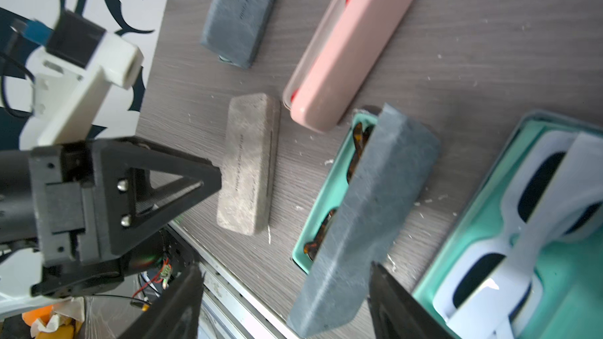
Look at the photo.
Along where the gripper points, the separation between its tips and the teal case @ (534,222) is 0.04 meters.
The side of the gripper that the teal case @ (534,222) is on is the right.
